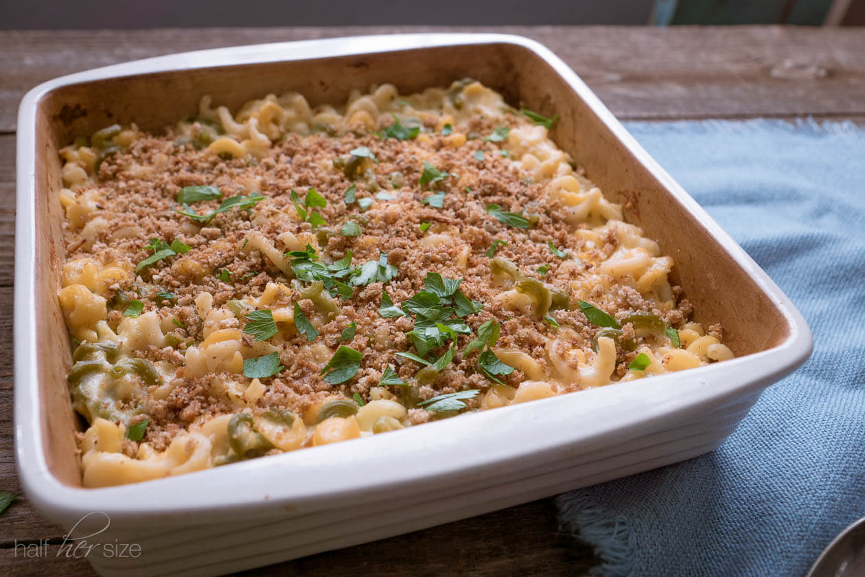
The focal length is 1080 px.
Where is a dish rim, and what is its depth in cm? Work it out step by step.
Pixel: (376, 450)
Edges: (19, 354), (806, 354)
Apparent span = 806 − 19 = 787 px
Real span ≈ 23.6 cm
Depth = focal length × real span / apparent span = 1080 × 23.6 / 787 = 32.4 cm
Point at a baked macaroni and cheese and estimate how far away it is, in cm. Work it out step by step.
Pixel: (344, 277)
Edges: (59, 297), (666, 256)
Apparent span = √((666 − 59)² + (297 − 256)²) = 608 px
Real span ≈ 23.6 cm
Depth = focal length × real span / apparent span = 1080 × 23.6 / 608 = 41.9 cm
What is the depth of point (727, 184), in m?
0.536
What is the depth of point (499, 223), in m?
0.452
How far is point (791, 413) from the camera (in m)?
0.406
